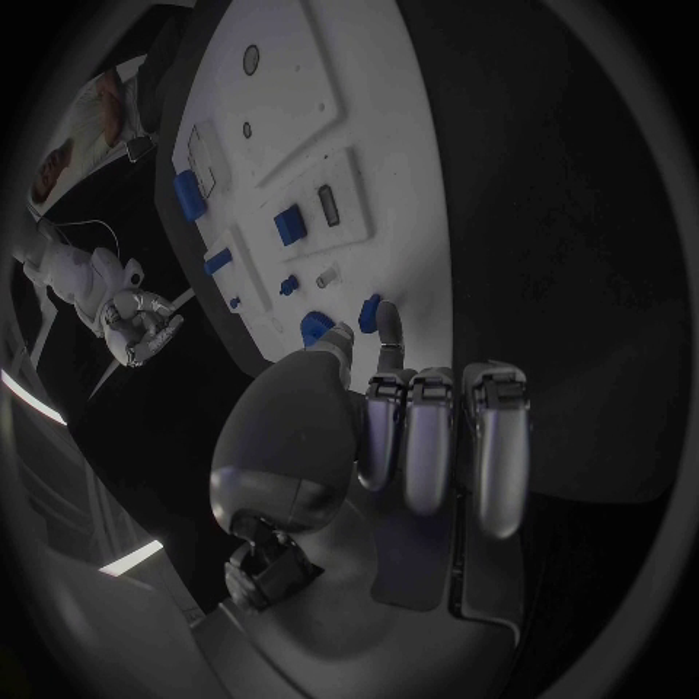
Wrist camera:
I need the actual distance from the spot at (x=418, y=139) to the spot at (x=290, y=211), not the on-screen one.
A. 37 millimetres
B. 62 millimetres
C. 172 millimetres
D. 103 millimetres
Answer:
D. 103 millimetres
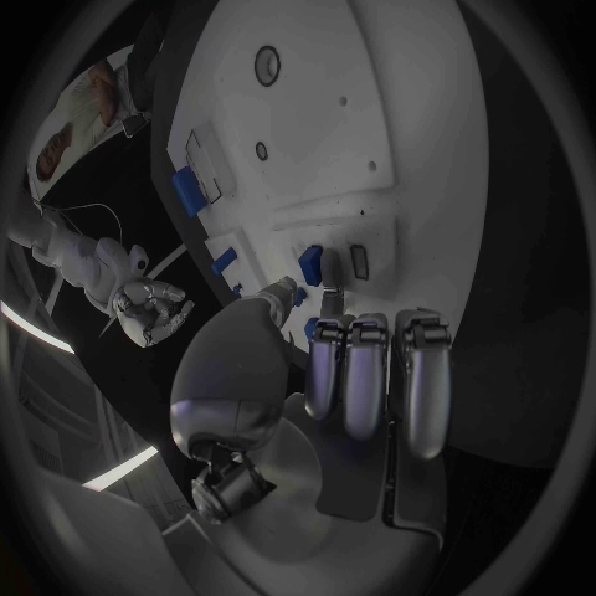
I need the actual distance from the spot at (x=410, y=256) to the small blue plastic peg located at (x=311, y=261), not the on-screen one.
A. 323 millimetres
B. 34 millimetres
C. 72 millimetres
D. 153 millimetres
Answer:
C. 72 millimetres
